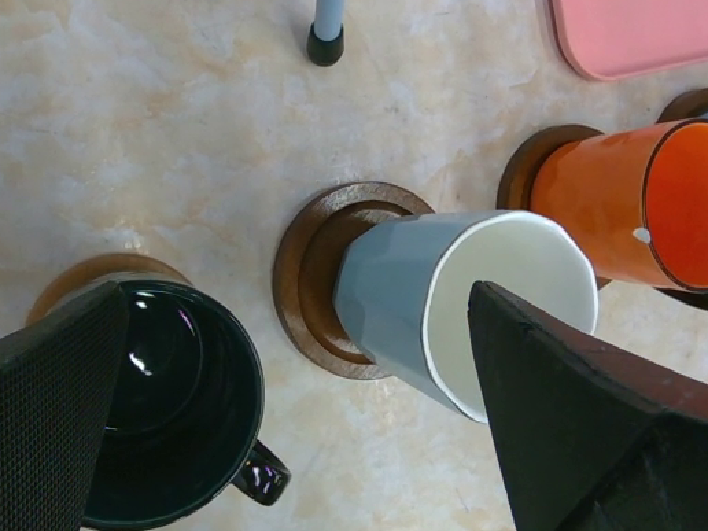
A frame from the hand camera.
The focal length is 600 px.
To bring the tool in line with the white cup at (417, 261), nudge it right.
The arm's lateral step to align the jaws with the orange cup at (604, 194) is 0.159 metres right.
The left/right gap between the gripper fingers and the bare brown coaster at (357, 206) measures 0.033 metres right.
The forward distance from the fingertips along the approach axis to the bare brown coaster at (357, 206) is 0.133 metres.
